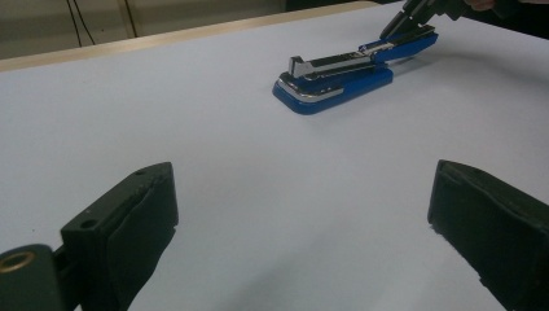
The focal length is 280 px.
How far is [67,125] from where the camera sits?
23.2 centimetres

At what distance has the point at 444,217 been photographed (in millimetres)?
87

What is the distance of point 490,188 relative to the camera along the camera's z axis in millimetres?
72

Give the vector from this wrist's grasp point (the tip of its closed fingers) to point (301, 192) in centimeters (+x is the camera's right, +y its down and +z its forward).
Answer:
(0.8, 1.8, 7.9)

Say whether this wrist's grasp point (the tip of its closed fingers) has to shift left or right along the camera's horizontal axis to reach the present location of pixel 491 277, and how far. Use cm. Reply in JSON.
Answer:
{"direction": "right", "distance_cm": 4.6}

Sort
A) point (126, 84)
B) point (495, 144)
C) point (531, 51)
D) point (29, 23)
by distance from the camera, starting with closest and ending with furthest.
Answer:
point (495, 144) < point (126, 84) < point (531, 51) < point (29, 23)

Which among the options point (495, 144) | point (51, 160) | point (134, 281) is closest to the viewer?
point (134, 281)

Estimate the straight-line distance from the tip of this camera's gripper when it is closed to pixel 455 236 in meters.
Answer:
0.056

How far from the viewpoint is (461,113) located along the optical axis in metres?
0.275

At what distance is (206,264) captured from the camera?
152 millimetres

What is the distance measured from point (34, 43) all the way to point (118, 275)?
54.90 inches

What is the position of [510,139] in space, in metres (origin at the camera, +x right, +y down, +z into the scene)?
(0.211, -0.015, 0.249)

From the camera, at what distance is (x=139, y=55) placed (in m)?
0.331

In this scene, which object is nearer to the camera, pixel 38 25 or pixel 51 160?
pixel 51 160

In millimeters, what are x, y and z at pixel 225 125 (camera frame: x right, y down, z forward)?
(-42, -26, 242)

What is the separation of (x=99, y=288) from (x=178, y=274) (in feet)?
0.312

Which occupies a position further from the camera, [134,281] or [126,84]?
[126,84]

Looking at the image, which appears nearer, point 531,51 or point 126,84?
point 126,84

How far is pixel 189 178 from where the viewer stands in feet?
0.645

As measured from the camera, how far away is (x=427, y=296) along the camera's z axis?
147 millimetres

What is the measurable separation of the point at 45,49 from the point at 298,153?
1316mm

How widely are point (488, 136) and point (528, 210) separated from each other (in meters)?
0.232

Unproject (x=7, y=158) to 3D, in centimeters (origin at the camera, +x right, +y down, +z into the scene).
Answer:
(-19.2, 0.2, 20.1)

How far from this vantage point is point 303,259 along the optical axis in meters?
0.158

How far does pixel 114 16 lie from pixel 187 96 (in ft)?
4.094

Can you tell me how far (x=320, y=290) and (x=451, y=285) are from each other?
72 mm

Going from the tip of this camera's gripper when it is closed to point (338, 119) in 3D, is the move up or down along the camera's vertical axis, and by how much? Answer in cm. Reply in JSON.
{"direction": "up", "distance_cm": 4.0}
